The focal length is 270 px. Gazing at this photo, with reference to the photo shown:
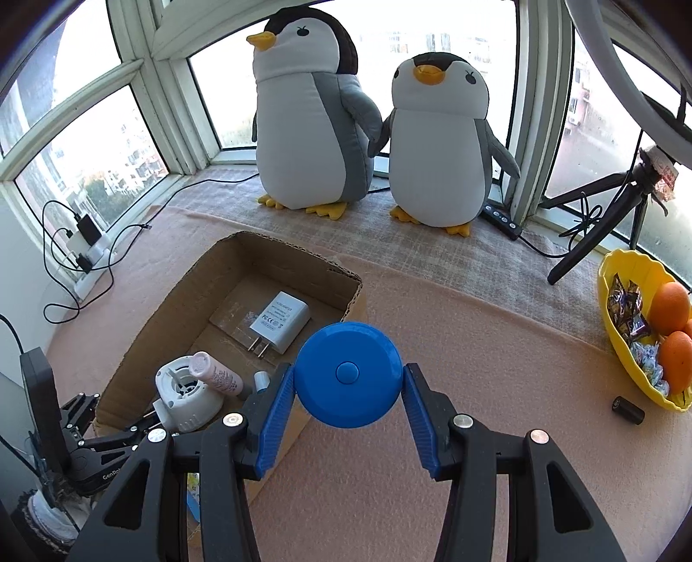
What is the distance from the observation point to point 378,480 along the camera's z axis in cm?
16.9

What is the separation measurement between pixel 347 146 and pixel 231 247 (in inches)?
7.18

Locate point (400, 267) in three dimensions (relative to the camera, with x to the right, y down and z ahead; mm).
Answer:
(58, -36, 286)

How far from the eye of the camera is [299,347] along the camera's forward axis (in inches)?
9.20

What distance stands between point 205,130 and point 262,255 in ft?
1.639

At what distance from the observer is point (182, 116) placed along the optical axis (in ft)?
1.405

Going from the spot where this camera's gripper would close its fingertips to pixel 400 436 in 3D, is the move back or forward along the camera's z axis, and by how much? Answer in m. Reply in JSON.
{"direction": "forward", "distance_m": 0.058}

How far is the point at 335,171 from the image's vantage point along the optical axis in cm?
30.5

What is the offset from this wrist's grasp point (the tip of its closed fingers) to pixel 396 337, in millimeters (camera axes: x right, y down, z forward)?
(43, -3, 108)

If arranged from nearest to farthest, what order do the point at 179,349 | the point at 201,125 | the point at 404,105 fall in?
the point at 404,105, the point at 179,349, the point at 201,125

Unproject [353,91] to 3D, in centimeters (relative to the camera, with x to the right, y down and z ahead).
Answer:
(0.8, -24.4, 24.2)

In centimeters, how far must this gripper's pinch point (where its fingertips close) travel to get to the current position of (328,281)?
11.4

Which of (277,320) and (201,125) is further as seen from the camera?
(201,125)

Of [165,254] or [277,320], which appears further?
[165,254]

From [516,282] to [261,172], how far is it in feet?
1.218

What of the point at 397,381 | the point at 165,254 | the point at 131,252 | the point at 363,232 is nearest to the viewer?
the point at 397,381

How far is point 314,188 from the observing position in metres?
0.327

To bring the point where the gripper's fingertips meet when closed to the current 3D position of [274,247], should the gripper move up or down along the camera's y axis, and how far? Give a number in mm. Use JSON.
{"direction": "up", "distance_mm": 87}

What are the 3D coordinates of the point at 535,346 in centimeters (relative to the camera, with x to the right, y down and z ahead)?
(18.1, 4.4, 20.8)

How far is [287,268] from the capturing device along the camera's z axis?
0.262 meters

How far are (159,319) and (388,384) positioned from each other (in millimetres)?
228

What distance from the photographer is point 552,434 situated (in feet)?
0.522

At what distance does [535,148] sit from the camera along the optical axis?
20.9 centimetres

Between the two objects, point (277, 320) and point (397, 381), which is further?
point (277, 320)

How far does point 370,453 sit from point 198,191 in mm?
576

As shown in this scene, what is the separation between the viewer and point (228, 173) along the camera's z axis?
0.502 meters

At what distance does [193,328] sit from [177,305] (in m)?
0.034
